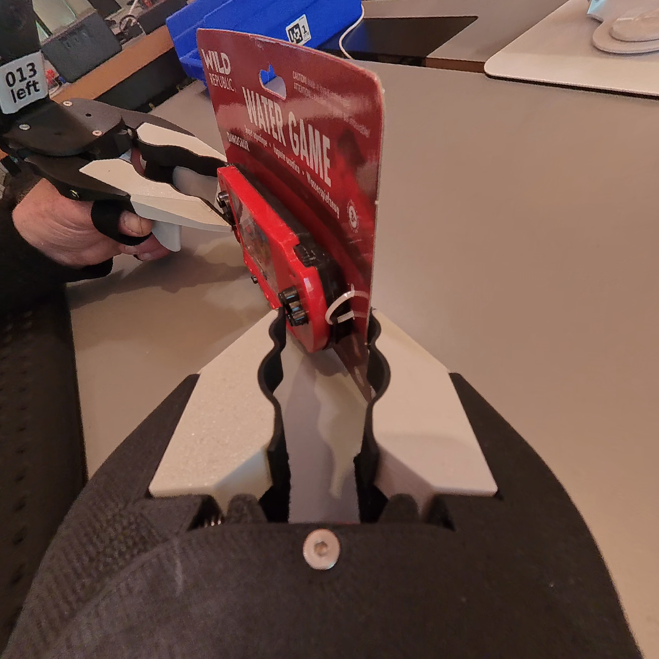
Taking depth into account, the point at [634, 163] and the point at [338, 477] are 279 millimeters apart.
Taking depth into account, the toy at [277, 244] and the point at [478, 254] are 143 millimeters apart.
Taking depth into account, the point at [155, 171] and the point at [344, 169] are 227 millimeters apart.
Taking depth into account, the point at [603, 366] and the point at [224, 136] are 261 millimeters apart.
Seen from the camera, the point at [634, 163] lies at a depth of 209 millimeters.
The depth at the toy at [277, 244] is 140 millimeters.
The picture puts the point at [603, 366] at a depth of 151 millimeters.
